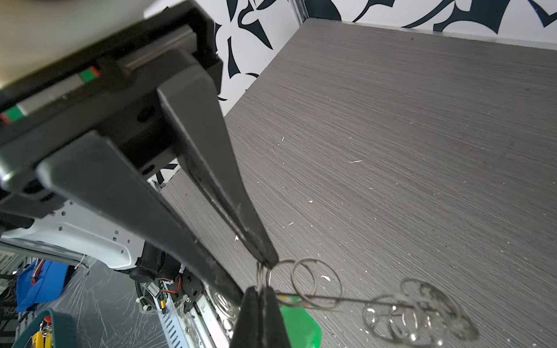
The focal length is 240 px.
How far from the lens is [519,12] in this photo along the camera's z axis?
46.3 cm

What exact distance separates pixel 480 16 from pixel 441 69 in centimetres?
12.1

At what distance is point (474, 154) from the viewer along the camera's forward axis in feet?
1.377

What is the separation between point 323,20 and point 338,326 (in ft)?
2.516

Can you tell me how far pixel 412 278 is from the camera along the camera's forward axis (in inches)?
15.03

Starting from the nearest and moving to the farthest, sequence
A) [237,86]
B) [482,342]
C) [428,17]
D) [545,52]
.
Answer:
1. [482,342]
2. [545,52]
3. [428,17]
4. [237,86]

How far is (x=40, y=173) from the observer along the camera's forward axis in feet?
0.233

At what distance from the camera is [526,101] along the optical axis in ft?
1.390

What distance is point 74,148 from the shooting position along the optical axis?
0.074 metres

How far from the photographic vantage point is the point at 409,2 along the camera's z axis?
0.573 meters

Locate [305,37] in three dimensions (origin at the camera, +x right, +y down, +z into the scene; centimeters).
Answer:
(8.2, -40.5, 75.4)

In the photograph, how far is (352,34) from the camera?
67.0 cm

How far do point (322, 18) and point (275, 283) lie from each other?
0.764 meters

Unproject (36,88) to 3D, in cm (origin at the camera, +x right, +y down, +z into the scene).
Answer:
(-8.4, -2.8, 7.6)

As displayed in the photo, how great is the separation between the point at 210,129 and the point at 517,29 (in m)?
0.664

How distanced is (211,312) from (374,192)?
0.377 metres

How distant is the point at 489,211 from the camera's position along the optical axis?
380 millimetres

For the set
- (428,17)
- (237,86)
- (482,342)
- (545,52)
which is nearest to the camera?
(482,342)

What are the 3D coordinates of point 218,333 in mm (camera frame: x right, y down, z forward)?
(-114, 278, 460)

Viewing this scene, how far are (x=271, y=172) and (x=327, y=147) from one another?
0.139 metres

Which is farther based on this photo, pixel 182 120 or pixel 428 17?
pixel 428 17

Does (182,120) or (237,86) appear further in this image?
(237,86)

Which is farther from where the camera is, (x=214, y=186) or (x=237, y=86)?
(x=237, y=86)
